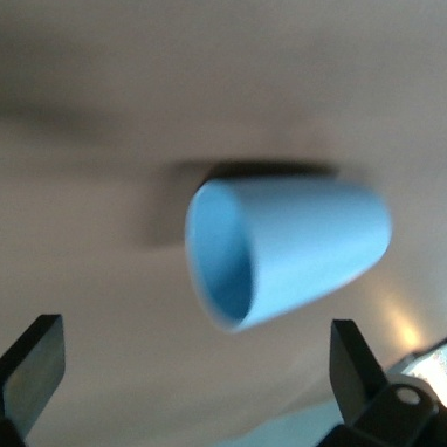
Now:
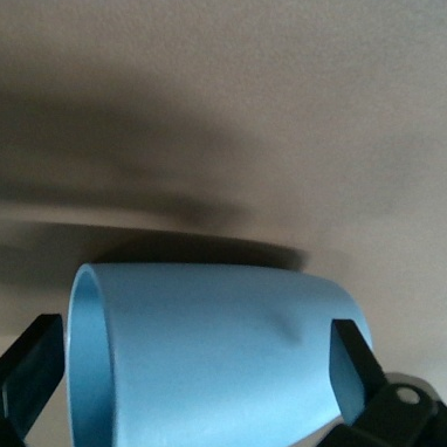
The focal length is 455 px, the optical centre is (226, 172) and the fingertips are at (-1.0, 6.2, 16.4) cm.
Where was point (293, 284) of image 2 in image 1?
[335, 187]
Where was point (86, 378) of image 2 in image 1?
[214, 254]
